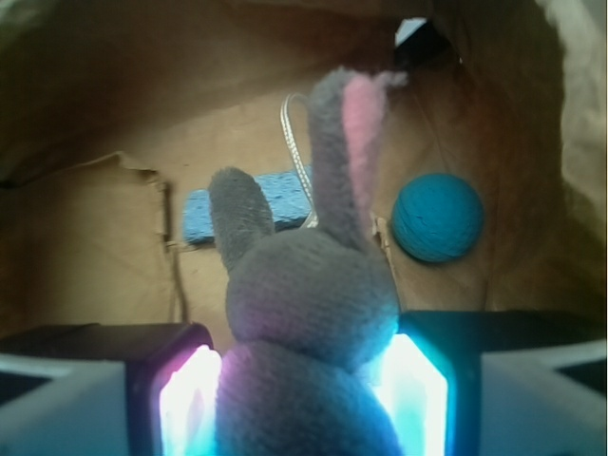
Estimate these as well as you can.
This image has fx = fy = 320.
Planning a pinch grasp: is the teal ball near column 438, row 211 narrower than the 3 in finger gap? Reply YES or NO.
YES
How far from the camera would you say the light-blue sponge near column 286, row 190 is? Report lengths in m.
~0.153 m
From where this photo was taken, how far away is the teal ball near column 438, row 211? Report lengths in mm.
~137 mm
